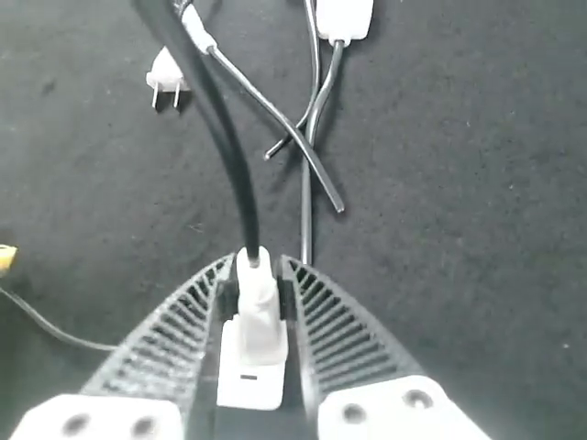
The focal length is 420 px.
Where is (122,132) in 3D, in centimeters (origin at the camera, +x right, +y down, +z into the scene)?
(-9.0, -4.4, 22.7)

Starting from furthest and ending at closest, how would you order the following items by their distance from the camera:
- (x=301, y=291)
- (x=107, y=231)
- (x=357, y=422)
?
(x=107, y=231)
(x=301, y=291)
(x=357, y=422)

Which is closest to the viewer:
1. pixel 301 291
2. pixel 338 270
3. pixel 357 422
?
pixel 357 422

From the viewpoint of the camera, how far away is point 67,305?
0.182 metres

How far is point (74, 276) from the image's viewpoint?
189mm

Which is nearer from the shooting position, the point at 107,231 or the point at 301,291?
the point at 301,291

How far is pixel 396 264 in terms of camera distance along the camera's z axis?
0.550ft

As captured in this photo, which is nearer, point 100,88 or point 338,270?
point 338,270

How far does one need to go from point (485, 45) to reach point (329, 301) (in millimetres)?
178

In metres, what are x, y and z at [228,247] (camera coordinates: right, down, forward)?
(-0.026, 0.015, 0.183)

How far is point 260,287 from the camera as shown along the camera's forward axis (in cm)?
12.1

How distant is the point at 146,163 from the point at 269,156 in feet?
0.212

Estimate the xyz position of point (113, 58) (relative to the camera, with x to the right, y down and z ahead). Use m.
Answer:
(-0.108, -0.096, 0.258)

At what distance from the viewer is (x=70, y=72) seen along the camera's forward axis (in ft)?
0.847

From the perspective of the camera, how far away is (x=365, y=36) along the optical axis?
230 millimetres

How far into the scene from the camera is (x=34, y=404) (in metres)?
0.164

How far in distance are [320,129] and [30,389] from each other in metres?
0.168

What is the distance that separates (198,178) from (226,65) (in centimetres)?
7.3

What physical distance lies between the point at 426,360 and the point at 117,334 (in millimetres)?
122

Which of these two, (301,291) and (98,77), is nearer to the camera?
(301,291)

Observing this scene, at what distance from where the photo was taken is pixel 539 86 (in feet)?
0.647

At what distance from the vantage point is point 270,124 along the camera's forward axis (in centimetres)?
21.3

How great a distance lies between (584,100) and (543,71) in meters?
0.024
